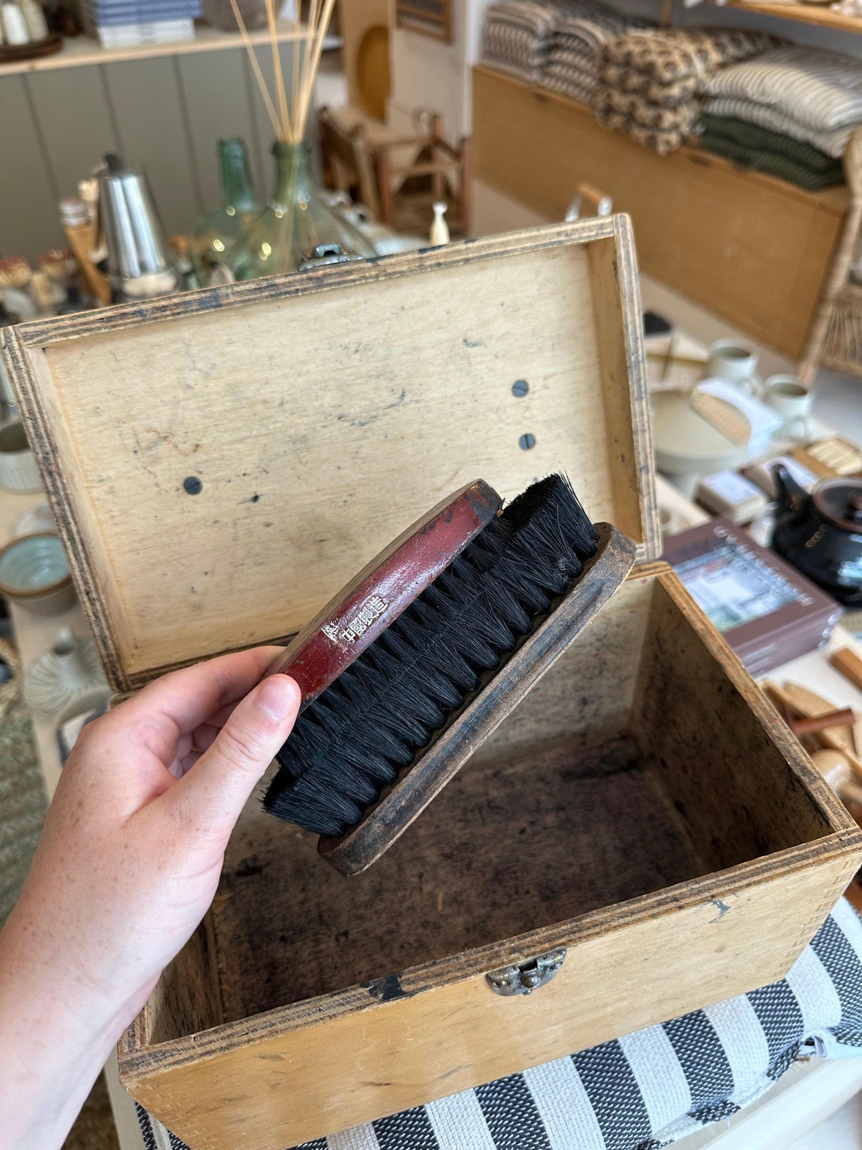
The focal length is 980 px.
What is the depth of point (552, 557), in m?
0.80
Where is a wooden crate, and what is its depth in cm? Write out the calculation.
Location: (669, 208)
Endpoints: (472, 98), (821, 284)
Size in pixels = √((821 - 472)² + (284 - 98)²) = 395 px
True size ≈ 91.5 cm
Depth = focal length × true size / size in pixels = 980 × 91.5 / 395 = 227.0 cm
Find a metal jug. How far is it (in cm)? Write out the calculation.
Location: (132, 235)
Endpoints: (111, 156), (150, 297)
Size in pixels = √((150 - 111)² + (297 - 156)²) = 146 px
True size ≈ 20.3 cm
Depth = focal length × true size / size in pixels = 980 × 20.3 / 146 = 136.3 cm
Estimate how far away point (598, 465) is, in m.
0.95
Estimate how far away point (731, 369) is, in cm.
140.3
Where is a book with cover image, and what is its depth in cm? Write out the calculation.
Location: (751, 594)
Endpoints: (673, 536), (817, 646)
Size in pixels = √((817 - 673)² + (646 - 536)²) = 181 px
True size ≈ 19.7 cm
Depth = focal length × true size / size in pixels = 980 × 19.7 / 181 = 106.7 cm
